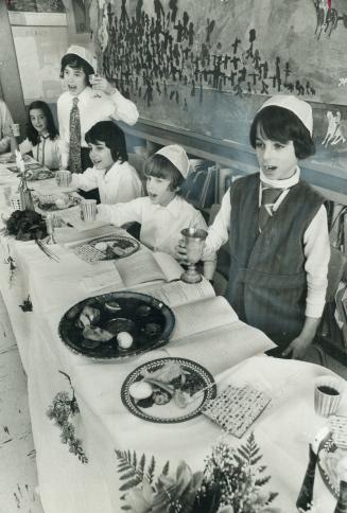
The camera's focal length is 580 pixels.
**Guess the length of the dark round plate at (117,320).**
0.32 m

**Please, the length of the goblet?**
0.16 m

